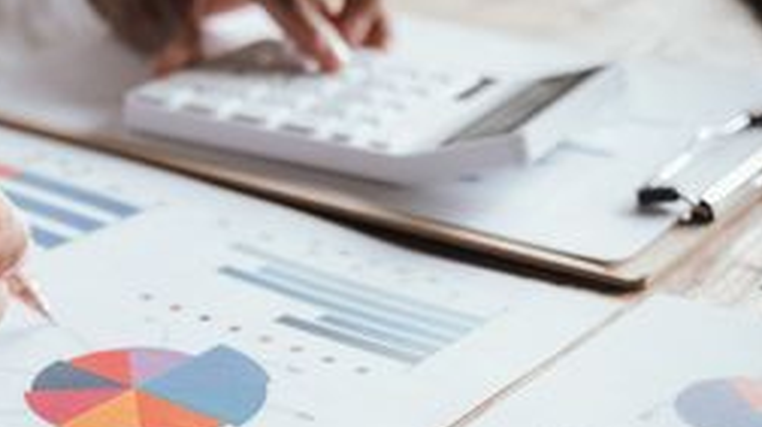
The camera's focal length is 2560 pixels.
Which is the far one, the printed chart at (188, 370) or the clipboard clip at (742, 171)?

clipboard clip

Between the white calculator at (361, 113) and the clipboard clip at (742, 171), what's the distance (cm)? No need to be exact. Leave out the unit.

14

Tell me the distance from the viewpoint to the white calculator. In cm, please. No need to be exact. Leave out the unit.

93

